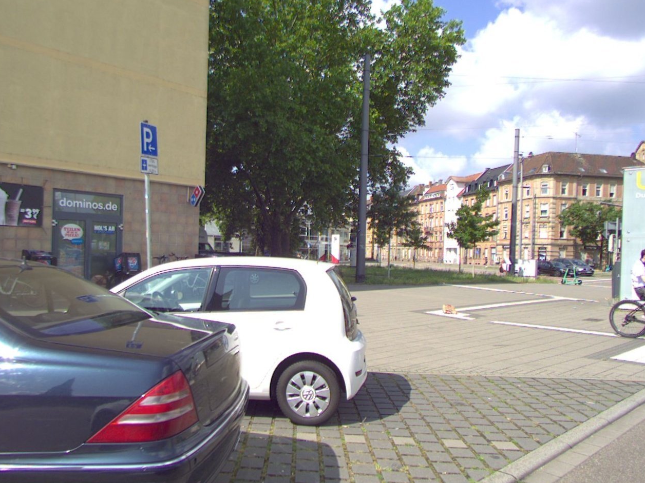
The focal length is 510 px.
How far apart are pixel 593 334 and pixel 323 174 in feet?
57.7

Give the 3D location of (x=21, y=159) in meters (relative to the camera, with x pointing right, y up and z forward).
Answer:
(-7.33, 1.94, 11.62)

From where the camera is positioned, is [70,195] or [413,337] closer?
[413,337]

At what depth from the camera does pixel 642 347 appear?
9.48 metres

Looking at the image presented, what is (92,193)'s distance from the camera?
43.0 feet

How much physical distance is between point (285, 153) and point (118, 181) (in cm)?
1190

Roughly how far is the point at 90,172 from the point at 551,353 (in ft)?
36.9

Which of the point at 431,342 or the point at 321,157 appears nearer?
the point at 431,342

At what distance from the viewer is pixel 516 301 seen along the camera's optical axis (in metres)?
17.7

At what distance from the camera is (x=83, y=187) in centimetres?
1286

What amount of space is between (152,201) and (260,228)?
35.5 meters

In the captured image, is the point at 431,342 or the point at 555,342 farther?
the point at 555,342

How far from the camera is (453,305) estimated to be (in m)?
14.3

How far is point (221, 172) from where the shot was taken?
27134mm

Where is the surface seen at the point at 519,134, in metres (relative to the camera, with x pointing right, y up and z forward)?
(13.36, 7.13, 37.78)

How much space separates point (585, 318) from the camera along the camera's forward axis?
13.9m

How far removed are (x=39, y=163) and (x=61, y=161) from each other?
53cm

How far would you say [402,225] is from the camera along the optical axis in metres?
27.1

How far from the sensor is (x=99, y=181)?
1319 centimetres

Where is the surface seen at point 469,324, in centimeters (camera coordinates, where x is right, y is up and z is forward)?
(320, -180, 1186)

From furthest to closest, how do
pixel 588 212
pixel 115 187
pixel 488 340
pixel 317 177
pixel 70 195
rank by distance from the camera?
pixel 588 212 → pixel 317 177 → pixel 115 187 → pixel 70 195 → pixel 488 340

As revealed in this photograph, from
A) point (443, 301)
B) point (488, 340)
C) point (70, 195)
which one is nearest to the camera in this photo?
point (488, 340)

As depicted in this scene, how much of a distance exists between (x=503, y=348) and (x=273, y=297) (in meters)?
4.64
